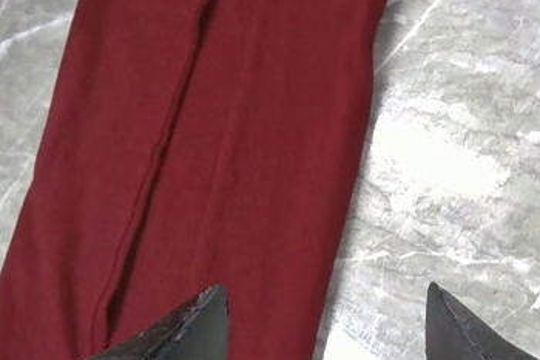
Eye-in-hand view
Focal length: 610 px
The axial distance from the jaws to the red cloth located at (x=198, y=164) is 19.6 centimetres.
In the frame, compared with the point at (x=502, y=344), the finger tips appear higher.
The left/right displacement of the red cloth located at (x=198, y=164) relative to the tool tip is 9.0 centimetres left.
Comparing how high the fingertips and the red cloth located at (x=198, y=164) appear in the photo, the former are lower.
